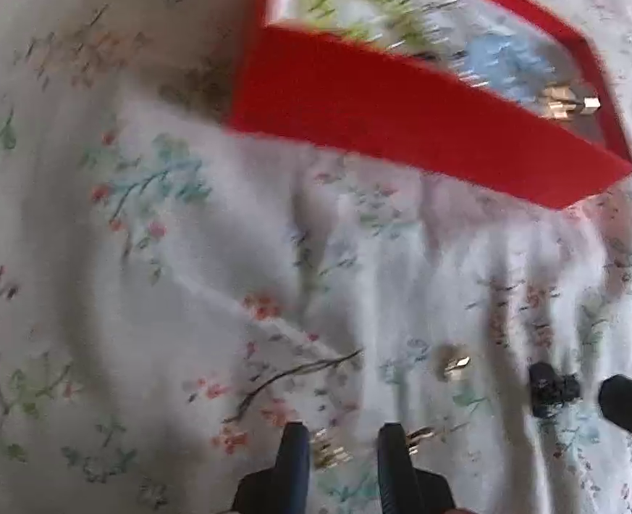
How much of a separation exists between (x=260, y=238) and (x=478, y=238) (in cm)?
9.4

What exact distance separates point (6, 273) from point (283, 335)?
9.6 centimetres

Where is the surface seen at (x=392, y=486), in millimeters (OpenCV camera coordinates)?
(16, 47, 82)

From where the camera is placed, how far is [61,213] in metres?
0.130

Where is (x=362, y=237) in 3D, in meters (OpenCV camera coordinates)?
(0.017, -0.007, 0.163)

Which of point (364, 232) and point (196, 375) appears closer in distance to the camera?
point (196, 375)

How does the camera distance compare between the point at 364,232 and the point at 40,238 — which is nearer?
the point at 40,238

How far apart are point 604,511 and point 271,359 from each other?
7.20 inches

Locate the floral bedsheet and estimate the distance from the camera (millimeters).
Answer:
[35,305], 120 millimeters

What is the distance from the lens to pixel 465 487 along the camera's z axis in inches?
5.85

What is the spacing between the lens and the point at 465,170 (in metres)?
0.186

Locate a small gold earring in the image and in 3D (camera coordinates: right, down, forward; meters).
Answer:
(329, 452), at (0.004, 0.063, 0.136)

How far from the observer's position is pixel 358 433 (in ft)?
0.466

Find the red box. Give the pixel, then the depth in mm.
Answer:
(418,80), 135 mm

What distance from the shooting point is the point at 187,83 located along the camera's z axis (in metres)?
0.159

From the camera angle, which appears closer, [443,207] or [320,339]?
[320,339]

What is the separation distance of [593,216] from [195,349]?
0.754 ft

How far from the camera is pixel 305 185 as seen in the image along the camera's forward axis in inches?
6.42

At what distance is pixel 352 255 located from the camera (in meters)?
0.159

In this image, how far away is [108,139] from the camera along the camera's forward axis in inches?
5.44
